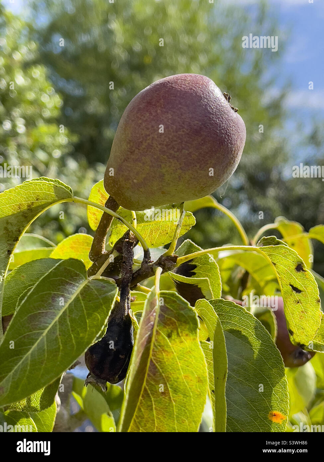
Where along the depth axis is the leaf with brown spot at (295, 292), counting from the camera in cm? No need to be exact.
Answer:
27
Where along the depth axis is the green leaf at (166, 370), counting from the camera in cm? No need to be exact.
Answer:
22
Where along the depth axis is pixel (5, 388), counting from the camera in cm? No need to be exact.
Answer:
21
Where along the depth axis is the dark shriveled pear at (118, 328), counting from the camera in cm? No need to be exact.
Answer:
24
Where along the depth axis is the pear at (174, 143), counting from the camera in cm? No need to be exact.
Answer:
22
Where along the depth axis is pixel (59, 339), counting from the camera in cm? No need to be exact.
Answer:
21
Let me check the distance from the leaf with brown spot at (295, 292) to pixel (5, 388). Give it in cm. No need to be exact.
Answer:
13
